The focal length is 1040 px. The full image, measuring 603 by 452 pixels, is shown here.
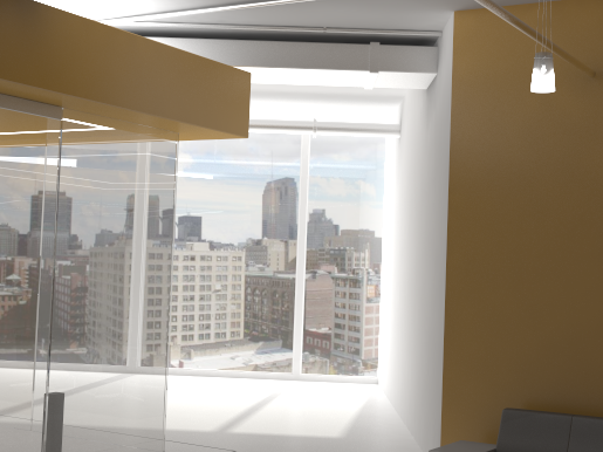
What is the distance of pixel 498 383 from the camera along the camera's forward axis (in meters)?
9.75

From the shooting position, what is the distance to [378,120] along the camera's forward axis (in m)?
17.6

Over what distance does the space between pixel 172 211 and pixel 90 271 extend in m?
1.37

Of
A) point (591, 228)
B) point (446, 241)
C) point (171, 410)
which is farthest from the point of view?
point (171, 410)

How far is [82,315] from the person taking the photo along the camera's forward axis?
951 centimetres

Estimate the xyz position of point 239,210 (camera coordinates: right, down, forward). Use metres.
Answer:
(-1.09, -0.28, 18.18)

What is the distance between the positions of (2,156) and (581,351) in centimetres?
534

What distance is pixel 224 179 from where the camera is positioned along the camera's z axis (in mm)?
18212

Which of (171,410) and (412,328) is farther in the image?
(171,410)

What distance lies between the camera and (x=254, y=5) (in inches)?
395

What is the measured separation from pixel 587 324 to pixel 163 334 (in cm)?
414

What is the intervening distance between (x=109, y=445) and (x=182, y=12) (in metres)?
4.34

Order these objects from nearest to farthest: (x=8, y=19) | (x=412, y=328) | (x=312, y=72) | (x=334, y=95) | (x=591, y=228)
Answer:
(x=8, y=19) < (x=591, y=228) < (x=312, y=72) < (x=412, y=328) < (x=334, y=95)

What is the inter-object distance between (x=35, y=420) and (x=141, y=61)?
3.34 m

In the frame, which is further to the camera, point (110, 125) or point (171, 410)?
point (171, 410)

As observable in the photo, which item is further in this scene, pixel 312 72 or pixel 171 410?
pixel 171 410

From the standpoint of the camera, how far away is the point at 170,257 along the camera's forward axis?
10652 mm

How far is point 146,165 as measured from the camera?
1030 cm

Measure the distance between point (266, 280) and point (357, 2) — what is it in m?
8.80

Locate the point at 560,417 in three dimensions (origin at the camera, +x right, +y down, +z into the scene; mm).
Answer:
(2233, 1653, 9076)

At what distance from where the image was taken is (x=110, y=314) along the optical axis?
32.3 feet

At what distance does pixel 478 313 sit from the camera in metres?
9.88

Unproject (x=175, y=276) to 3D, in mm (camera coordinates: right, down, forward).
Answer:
(-2217, 891, 18140)
